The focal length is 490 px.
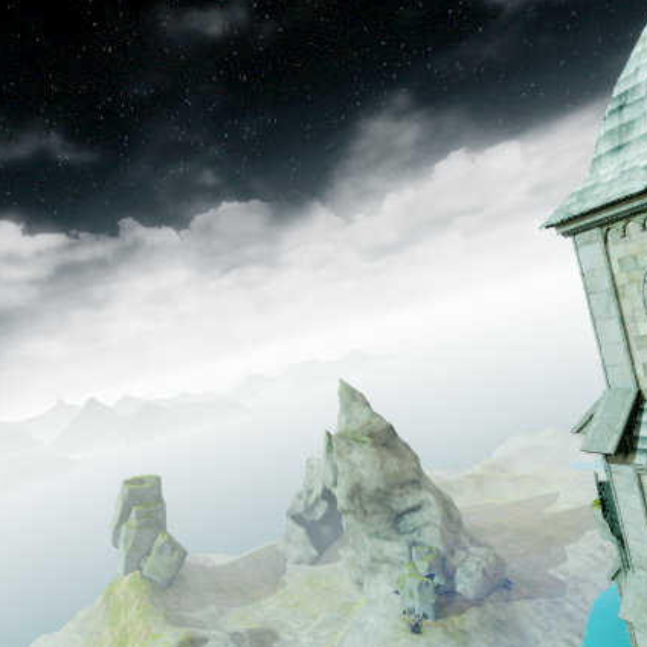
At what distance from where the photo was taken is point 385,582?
6036cm

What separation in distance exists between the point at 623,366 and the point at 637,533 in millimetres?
4509

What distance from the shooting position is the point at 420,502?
6669cm

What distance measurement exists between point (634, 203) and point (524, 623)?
60.4 metres

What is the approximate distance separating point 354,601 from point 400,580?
13.2 m

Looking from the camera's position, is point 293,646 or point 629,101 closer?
point 629,101

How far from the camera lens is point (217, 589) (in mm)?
73838

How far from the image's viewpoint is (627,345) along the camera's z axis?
1398 cm

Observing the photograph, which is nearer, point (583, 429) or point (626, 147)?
point (626, 147)

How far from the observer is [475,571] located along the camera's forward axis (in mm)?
60034

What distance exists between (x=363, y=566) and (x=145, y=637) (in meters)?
32.0

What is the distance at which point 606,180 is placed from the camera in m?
13.9

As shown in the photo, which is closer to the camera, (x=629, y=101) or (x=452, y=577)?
(x=629, y=101)

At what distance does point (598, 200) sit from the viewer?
13.7 metres

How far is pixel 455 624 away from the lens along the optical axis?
54514mm

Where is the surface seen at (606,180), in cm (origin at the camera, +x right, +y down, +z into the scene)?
(700, -346, 1391)

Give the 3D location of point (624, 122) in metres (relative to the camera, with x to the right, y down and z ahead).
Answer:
(7.39, -4.87, 14.01)

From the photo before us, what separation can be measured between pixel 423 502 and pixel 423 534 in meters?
4.56

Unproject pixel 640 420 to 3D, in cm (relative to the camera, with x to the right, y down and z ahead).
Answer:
(813, 268, 1374)

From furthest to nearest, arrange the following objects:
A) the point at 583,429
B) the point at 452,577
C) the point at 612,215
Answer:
the point at 452,577
the point at 583,429
the point at 612,215

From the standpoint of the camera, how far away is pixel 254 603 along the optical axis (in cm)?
7285

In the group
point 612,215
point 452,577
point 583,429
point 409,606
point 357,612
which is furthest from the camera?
point 357,612

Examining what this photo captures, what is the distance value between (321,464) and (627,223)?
68.0 m
